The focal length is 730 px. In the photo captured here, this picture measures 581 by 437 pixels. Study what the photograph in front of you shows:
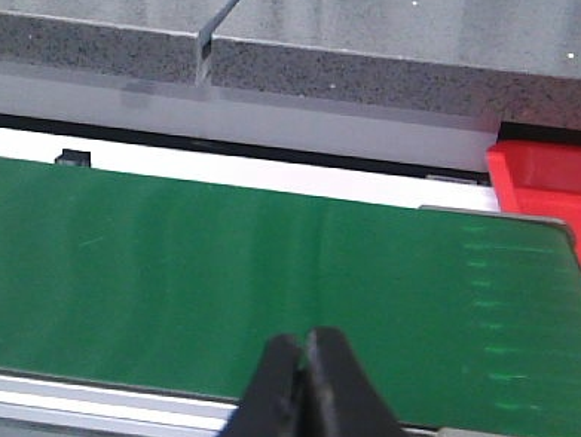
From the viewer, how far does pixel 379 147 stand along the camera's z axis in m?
0.561

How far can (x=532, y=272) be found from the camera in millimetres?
331

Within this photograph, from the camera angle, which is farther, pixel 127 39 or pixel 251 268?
pixel 127 39

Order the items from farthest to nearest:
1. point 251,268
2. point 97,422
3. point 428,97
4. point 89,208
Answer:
point 428,97, point 89,208, point 251,268, point 97,422

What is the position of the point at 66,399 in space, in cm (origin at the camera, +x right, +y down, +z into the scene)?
(-7.8, 6.3, 26.0)

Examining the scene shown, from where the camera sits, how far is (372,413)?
0.088 m

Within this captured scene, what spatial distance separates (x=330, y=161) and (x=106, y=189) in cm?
23.8

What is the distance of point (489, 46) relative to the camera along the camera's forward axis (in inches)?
21.32

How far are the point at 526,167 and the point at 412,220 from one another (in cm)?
21.1

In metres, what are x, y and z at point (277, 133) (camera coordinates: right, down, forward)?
(-0.010, -0.067, 0.568)

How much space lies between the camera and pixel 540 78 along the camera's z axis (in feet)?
1.627

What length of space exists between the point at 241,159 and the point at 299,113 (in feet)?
0.188

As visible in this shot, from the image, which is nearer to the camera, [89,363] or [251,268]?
[89,363]

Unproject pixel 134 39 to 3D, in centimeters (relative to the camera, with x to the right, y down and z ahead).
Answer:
(-11.4, -13.1, 53.2)

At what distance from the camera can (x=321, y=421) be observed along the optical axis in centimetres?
8.8

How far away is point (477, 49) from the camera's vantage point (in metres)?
0.532

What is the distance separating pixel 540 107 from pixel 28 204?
0.344m

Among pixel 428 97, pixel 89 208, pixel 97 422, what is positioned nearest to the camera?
pixel 97 422

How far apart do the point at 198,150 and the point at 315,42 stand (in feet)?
0.431

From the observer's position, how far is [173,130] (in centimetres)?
58.2

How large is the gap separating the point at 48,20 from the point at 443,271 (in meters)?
0.365

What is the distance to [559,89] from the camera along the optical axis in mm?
498
